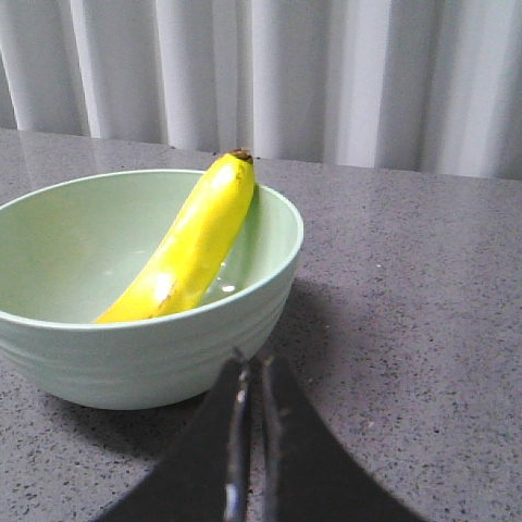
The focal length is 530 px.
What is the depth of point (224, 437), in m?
0.081
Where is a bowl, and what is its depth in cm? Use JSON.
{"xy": [40, 266], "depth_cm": 36.1}
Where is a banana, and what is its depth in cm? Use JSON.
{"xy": [183, 266], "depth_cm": 33.6}
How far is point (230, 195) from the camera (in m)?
0.346
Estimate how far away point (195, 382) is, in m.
0.264
